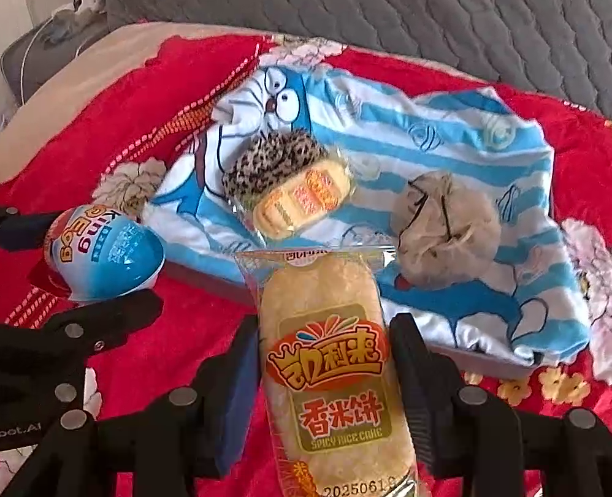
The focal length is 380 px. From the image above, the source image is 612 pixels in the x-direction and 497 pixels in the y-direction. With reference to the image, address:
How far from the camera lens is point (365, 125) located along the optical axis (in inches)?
14.63

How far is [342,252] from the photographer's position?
0.12m

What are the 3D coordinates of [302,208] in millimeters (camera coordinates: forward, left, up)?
(286, 3, 30)

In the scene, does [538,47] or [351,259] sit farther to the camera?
[538,47]

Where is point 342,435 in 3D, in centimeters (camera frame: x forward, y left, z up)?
(9.5, -0.9, -5.2)

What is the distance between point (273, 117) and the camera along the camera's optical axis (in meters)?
0.37

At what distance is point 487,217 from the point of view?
0.24m

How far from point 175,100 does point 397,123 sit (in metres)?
0.26

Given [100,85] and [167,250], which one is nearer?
[167,250]

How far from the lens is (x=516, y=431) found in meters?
0.06

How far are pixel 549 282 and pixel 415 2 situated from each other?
45.3cm

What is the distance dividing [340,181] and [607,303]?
255 mm

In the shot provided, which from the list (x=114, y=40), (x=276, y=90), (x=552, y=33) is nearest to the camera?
(x=276, y=90)

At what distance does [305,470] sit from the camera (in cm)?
9.2

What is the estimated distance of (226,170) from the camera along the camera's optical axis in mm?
343

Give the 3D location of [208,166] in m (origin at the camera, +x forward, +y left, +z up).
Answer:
(0.323, 0.088, 0.072)

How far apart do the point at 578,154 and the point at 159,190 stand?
433 mm

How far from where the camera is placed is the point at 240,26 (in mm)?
564

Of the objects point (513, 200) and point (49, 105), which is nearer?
point (513, 200)

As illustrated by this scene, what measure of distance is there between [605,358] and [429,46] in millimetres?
486

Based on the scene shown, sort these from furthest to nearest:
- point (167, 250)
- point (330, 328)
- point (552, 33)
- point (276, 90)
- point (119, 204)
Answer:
point (552, 33) → point (276, 90) → point (119, 204) → point (167, 250) → point (330, 328)

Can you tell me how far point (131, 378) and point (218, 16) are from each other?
593 millimetres

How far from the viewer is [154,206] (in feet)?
0.87
